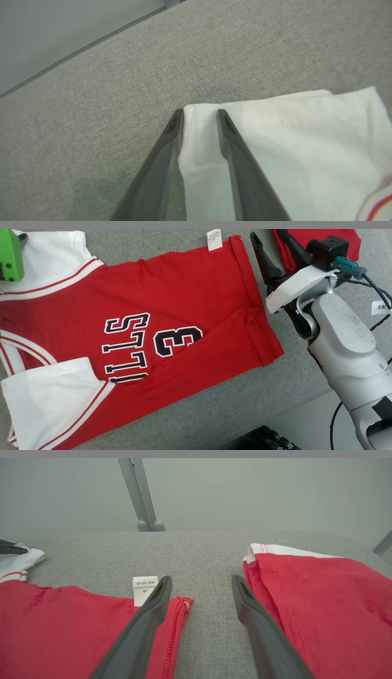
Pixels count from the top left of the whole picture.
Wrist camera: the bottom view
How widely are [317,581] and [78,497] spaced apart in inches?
28.79

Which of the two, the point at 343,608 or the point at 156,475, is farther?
the point at 156,475

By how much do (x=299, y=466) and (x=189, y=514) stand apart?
1.184 ft

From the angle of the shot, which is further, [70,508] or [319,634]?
[70,508]

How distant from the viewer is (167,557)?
0.766ft

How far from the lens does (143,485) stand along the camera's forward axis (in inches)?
19.61

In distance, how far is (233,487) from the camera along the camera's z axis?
0.480m

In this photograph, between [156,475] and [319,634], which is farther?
[156,475]

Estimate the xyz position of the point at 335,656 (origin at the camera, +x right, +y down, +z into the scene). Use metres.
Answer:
(0.102, 0.065, 0.105)

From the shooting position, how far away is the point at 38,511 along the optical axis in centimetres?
58.8

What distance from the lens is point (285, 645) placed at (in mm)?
61

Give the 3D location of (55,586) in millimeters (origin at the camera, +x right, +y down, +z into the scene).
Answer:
(-188, 25, 196)

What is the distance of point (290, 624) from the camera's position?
117 millimetres

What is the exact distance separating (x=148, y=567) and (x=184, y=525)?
0.409 metres

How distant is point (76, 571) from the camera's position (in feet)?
0.709

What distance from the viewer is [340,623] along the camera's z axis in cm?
11.8

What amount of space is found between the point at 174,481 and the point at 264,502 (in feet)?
1.008
